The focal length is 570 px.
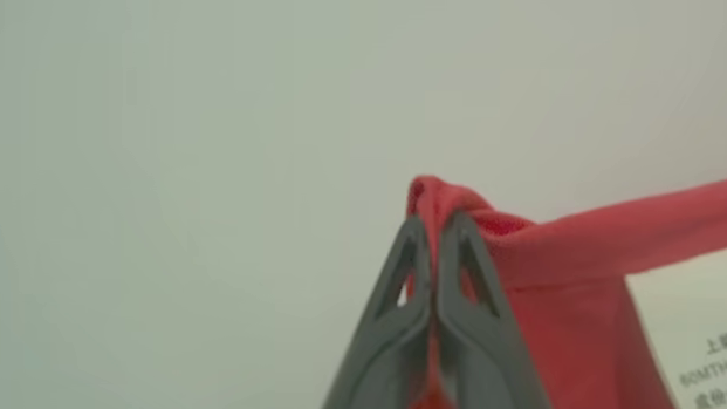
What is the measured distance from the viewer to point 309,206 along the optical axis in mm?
322

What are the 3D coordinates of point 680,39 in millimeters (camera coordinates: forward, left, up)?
(328, -195, 102)

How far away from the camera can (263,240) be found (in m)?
0.323

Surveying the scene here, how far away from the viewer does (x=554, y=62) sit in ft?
1.062

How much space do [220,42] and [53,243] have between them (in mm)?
134

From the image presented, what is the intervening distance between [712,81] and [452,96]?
168 mm

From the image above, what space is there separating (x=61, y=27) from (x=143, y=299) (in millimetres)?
147

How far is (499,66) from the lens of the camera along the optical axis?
32.1 centimetres

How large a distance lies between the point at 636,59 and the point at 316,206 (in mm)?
212

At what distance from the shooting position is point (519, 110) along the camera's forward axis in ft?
1.056

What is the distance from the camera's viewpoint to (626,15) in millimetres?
327

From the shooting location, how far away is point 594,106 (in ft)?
1.070

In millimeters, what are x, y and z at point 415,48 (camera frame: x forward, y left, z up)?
(319, -30, 88)

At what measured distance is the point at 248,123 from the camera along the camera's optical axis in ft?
1.036

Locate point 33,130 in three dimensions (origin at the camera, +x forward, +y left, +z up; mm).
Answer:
(302, 167, 37)

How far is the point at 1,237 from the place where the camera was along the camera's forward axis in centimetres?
29.7

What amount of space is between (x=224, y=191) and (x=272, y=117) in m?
0.048

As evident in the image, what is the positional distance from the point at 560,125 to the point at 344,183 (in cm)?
13.1
